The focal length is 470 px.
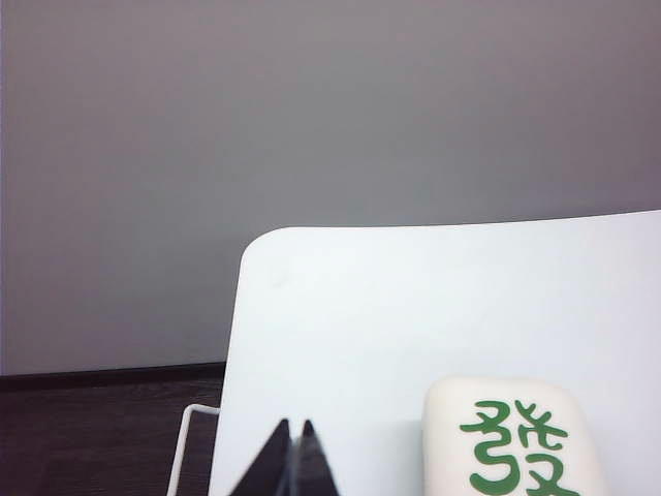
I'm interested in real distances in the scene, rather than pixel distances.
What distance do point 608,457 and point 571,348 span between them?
84 millimetres

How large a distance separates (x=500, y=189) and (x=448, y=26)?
30.6 cm

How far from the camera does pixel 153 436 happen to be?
3.392ft

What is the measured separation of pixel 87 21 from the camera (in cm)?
63.6

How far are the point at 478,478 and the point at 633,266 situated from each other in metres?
0.290

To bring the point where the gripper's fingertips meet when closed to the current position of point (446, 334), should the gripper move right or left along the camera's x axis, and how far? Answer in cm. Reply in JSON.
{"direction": "right", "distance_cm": 9.2}

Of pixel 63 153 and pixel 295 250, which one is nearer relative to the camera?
pixel 295 250

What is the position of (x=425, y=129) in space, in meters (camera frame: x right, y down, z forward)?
(0.138, -0.193, 0.757)

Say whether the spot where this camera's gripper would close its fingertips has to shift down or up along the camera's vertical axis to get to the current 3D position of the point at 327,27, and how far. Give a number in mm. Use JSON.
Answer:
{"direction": "up", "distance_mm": 344}

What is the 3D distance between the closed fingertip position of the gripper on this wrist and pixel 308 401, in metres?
0.236

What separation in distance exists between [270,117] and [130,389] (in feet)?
2.550

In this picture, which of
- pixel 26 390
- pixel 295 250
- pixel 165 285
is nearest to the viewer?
pixel 295 250

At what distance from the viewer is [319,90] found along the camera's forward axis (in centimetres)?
70.9

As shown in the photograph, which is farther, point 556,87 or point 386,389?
point 556,87

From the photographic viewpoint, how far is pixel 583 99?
2.409 ft

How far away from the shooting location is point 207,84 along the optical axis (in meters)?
0.698

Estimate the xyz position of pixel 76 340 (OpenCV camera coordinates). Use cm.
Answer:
(-58.7, 20.4, 105.6)

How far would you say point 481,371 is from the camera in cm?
33.3

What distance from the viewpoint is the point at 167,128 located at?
741 mm

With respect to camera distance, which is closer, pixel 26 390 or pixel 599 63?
pixel 599 63

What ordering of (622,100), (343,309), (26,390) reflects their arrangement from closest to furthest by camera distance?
(343,309)
(622,100)
(26,390)

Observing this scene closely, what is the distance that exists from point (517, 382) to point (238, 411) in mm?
180

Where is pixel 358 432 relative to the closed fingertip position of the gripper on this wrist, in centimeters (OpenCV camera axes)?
(2.2, 8.0, 20.6)

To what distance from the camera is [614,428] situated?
11.59 inches

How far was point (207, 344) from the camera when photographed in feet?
3.564

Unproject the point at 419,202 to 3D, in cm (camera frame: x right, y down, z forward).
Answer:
(14.6, -8.6, 84.9)

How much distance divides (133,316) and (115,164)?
375 mm
